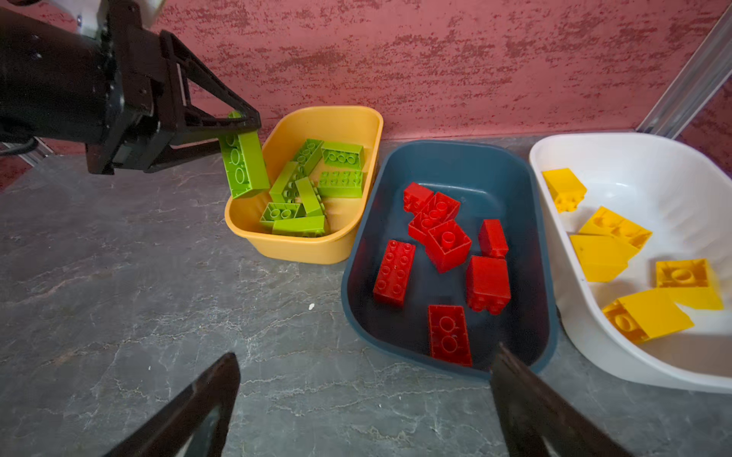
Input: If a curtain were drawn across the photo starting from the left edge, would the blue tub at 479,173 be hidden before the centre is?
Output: no
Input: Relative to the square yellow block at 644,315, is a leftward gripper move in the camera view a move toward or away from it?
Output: away from
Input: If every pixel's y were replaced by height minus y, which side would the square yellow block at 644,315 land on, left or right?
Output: right
